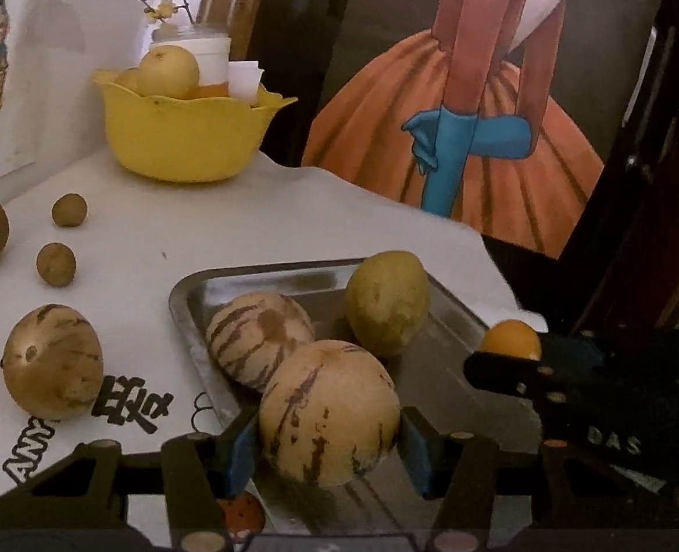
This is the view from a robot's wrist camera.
Not the pixel distance, the real one: how far is the point at <142, 94> from the point at <323, 319>?
=> 24.8 cm
What is the direct line distance between the point at <171, 49> and the point at <164, 428>?
=> 30.2 cm
If you stretched a string from the point at <139, 209> straight to the point at <311, 518>, how long would it be?
=> 29.7 cm
Please tell me the depth of the point at <163, 209> as seen from the camera.
=> 35.7 cm
Say the depth of the point at <164, 428>.
=> 17.3 cm
How far away does the point at <311, 518> sit from the point where this was shot?
=> 15.2 cm
